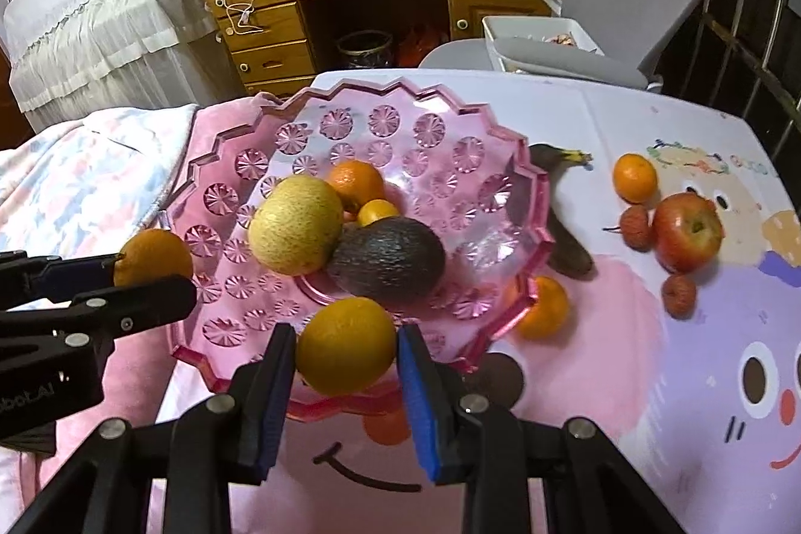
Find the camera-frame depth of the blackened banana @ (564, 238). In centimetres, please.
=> about 23.4cm
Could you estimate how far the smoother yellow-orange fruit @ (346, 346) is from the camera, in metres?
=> about 0.114m
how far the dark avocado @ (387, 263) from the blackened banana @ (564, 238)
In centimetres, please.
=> about 13.6cm
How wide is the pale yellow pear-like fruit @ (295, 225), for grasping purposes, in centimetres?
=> about 5.8cm
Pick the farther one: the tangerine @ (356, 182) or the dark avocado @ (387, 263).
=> the tangerine
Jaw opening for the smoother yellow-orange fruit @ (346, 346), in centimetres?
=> about 3.6cm
